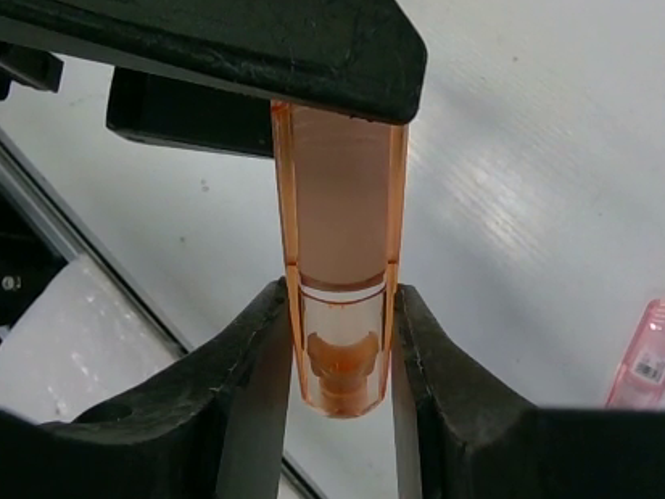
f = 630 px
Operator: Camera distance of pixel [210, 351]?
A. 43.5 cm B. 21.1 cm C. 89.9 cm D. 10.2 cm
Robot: D.
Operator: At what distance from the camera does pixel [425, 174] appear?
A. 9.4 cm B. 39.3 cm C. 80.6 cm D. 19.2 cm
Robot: B.
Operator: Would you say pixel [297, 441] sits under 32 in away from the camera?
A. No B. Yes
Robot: B.
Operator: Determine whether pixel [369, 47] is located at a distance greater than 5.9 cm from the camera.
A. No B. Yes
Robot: B.
